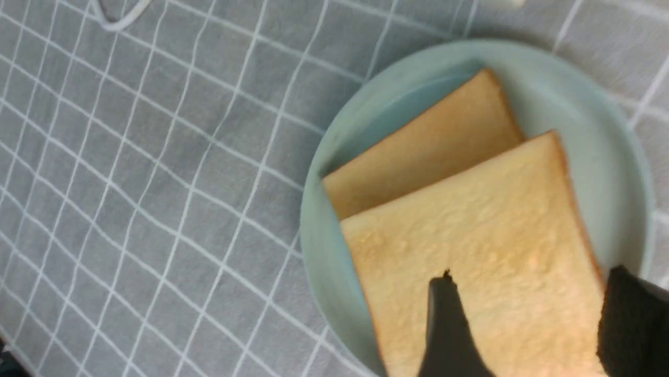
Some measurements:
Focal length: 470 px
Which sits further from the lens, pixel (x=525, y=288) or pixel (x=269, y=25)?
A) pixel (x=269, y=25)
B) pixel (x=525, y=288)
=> A
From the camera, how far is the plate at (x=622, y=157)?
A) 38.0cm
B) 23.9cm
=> B
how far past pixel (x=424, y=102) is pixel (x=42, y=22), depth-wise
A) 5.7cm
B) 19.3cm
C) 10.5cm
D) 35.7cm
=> B
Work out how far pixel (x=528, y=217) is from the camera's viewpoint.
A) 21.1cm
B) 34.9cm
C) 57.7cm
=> A
